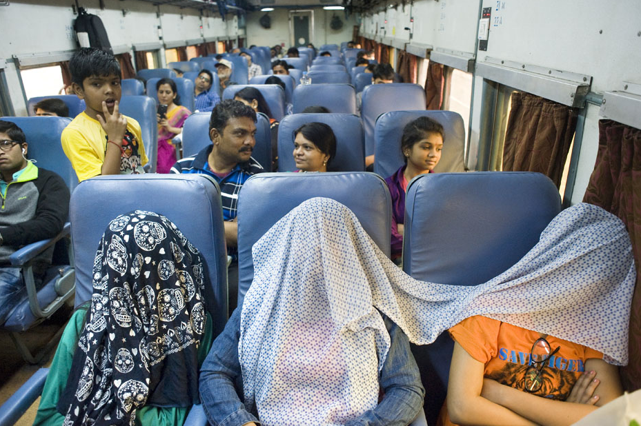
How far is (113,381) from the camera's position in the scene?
4.23ft

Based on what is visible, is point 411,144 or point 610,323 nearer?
point 610,323

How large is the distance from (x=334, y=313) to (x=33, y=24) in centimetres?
519

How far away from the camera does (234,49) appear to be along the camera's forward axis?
11234 mm

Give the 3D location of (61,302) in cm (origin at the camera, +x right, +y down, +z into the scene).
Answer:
(-129, 45, 219)

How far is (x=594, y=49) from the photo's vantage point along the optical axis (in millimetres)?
1753

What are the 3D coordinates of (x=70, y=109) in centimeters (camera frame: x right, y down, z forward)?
(-233, -97, 411)

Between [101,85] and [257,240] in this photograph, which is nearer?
[257,240]

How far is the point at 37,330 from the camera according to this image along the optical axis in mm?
2714

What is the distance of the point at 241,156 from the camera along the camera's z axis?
236cm

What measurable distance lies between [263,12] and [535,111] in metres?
19.0

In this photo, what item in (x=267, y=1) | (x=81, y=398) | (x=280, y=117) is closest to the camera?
(x=81, y=398)

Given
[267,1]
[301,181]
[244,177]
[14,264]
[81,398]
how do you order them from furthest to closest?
[267,1]
[244,177]
[14,264]
[301,181]
[81,398]

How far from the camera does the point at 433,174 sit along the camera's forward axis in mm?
1578

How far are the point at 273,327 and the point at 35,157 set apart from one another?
200 centimetres

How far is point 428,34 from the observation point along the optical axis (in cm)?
540

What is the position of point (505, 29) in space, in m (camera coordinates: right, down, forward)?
(1.18, -1.17, 2.83)

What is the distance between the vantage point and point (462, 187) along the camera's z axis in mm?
1555

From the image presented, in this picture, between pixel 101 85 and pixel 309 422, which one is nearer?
pixel 309 422

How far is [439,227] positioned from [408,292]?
0.25 m

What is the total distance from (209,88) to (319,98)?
6.86ft

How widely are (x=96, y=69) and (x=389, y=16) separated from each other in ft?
26.9

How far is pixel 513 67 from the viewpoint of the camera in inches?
105
